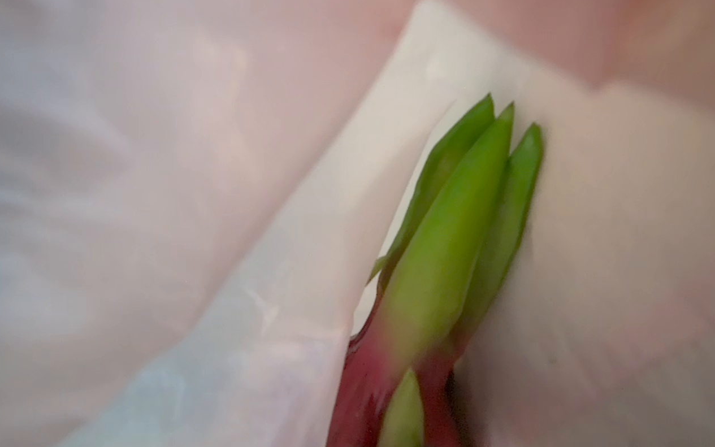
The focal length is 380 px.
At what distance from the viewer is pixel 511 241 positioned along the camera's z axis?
0.096 meters

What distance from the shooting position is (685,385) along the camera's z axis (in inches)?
2.28

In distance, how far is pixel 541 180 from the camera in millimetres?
93

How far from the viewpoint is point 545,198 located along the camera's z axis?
9.2cm

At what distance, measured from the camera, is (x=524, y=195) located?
0.093 meters

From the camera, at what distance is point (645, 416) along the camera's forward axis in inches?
2.54

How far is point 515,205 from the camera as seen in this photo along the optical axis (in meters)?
0.095
